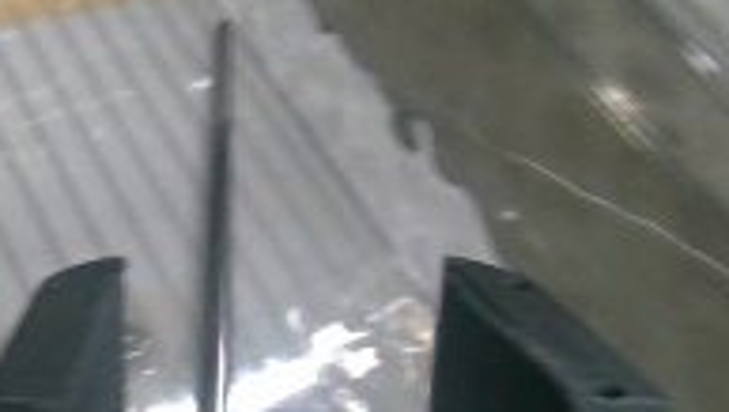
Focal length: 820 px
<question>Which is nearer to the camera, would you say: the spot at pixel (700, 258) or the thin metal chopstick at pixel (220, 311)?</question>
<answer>the spot at pixel (700, 258)</answer>
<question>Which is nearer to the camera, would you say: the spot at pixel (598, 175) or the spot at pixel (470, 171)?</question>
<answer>the spot at pixel (598, 175)</answer>
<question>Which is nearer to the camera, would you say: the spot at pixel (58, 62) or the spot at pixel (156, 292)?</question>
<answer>the spot at pixel (156, 292)</answer>
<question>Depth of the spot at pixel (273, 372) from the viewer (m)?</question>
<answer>~0.185 metres</answer>
